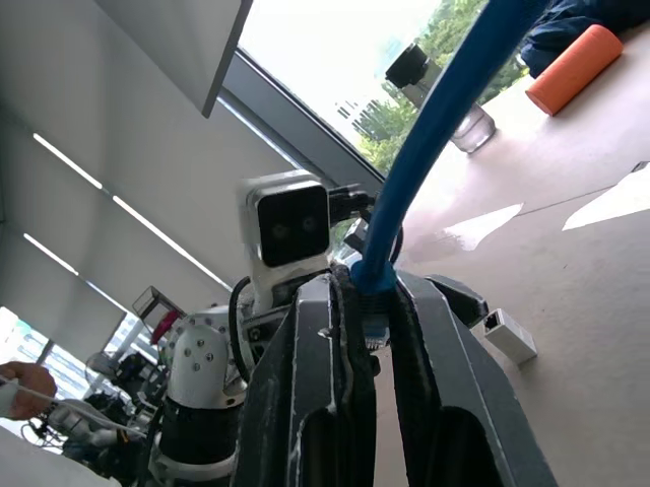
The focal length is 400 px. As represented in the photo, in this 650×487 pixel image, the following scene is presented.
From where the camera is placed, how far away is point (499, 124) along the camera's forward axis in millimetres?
645

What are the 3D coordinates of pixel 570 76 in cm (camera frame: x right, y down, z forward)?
(30.2, -20.2, 47.9)

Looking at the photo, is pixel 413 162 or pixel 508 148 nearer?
pixel 413 162

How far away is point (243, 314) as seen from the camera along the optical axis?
0.884ft

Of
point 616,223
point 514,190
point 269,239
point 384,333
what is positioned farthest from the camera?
point 514,190

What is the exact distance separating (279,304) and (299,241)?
37mm

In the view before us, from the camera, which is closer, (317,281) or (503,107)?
(317,281)

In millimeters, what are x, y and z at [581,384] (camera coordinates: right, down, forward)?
(148, 80, 225)

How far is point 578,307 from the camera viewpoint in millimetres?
263

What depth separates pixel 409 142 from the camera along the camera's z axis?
0.221 ft

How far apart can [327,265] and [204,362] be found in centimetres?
11.9

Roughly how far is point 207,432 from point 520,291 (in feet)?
0.871

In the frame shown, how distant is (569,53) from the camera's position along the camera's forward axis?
0.480 metres

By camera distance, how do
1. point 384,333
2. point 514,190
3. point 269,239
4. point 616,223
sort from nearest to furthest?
point 384,333, point 269,239, point 616,223, point 514,190

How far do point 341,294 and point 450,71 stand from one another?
4.5 centimetres

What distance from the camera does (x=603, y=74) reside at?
0.469 meters

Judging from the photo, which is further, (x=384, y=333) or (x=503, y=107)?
(x=503, y=107)

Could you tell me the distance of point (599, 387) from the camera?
0.214 metres

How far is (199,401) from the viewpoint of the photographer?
11.16 inches

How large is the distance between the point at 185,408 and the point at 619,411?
0.862ft

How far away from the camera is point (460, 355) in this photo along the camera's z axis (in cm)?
6.6

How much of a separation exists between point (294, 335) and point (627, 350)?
0.747 ft

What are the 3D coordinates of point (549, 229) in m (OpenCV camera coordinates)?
(0.200, -0.012, 0.346)
